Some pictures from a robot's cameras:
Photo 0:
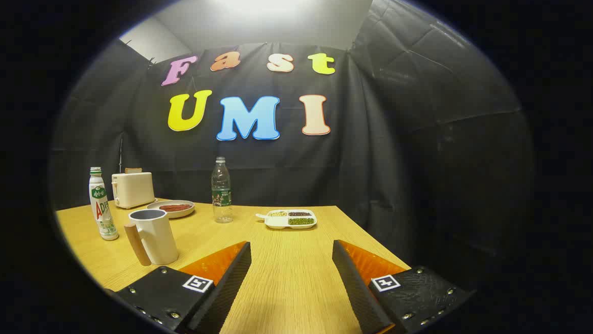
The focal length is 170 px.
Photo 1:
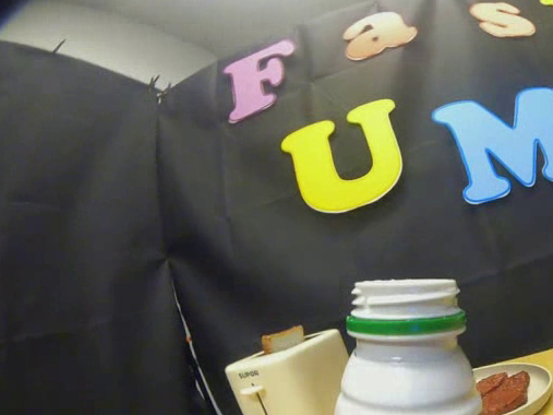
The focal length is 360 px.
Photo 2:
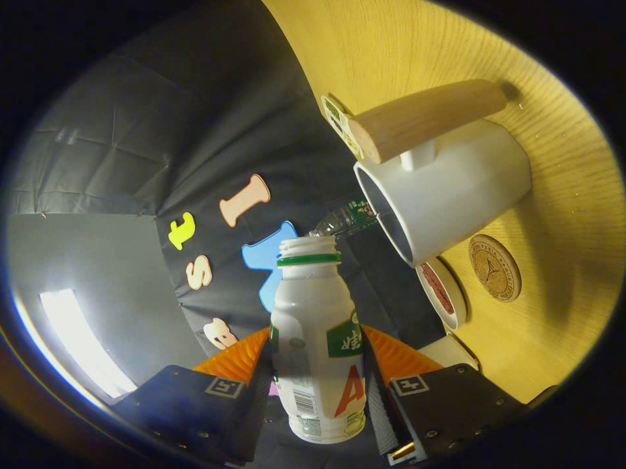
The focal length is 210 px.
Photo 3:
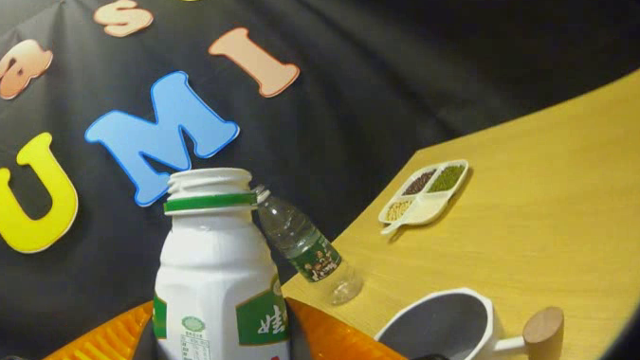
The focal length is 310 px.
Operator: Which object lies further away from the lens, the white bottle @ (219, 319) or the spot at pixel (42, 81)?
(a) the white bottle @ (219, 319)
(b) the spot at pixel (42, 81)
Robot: (b) the spot at pixel (42, 81)
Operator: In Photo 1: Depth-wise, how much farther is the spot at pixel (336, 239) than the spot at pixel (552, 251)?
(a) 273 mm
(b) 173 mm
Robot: (a) 273 mm
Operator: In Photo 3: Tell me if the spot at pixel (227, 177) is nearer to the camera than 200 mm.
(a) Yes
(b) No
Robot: (a) Yes
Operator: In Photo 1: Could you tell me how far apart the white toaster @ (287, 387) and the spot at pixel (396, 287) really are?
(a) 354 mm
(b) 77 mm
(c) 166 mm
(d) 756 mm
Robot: (a) 354 mm
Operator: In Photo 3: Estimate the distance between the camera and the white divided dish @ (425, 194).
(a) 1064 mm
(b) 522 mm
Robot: (b) 522 mm
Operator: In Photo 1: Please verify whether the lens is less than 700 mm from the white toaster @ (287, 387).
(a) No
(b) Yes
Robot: (b) Yes
